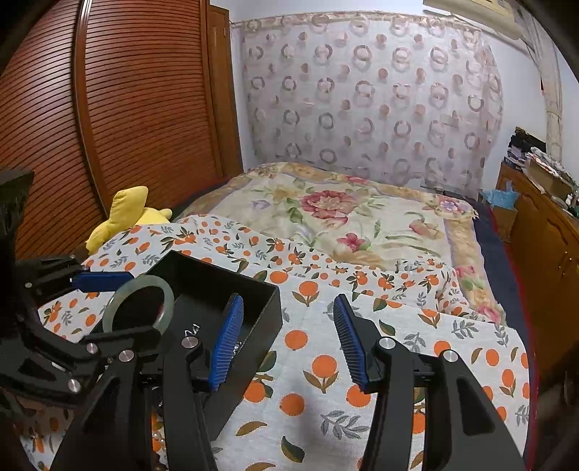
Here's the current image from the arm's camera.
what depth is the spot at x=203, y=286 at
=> 21.1 cm.
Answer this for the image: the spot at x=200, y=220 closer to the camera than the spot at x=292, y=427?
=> No.
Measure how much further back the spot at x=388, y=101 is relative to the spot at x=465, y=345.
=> 121.5 cm.
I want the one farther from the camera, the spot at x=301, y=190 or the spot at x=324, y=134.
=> The spot at x=324, y=134.
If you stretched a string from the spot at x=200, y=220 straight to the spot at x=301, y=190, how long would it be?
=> 62.7 cm.
